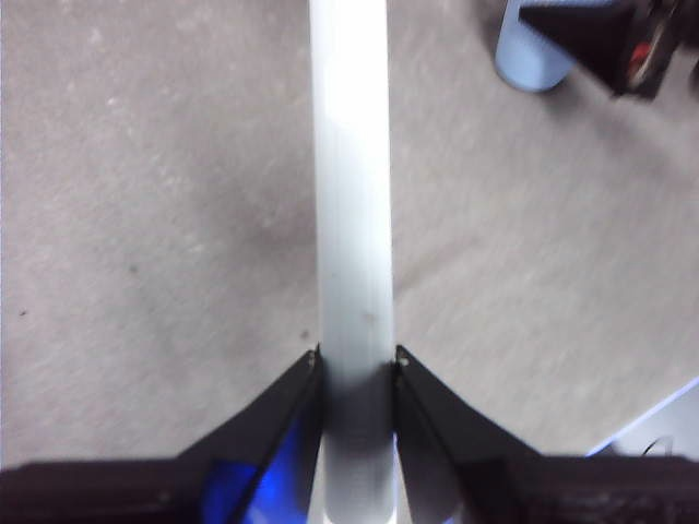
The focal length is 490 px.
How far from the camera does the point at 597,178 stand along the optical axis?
0.38m

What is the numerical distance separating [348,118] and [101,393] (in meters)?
0.28

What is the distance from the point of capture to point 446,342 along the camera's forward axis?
33.3 centimetres

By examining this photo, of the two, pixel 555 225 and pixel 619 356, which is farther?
pixel 555 225

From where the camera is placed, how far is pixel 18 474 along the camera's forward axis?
55mm

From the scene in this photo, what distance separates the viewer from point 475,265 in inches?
13.80

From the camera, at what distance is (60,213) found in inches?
13.74

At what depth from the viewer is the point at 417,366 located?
116 millimetres

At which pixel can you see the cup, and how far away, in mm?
[530,61], 373 mm

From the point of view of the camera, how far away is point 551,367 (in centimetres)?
33.0

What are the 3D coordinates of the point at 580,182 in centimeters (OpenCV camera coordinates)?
(16.8, -6.0, 37.5)

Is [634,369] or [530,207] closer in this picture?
[634,369]

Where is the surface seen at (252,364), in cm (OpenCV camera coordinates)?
(-6.8, 6.6, 32.3)

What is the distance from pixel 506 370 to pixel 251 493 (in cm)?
28.2

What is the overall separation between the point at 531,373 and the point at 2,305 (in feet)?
1.15

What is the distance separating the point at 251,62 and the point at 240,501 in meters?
0.39

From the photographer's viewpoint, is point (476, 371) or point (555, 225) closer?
point (476, 371)

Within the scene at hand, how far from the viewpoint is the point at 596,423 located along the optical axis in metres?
0.32
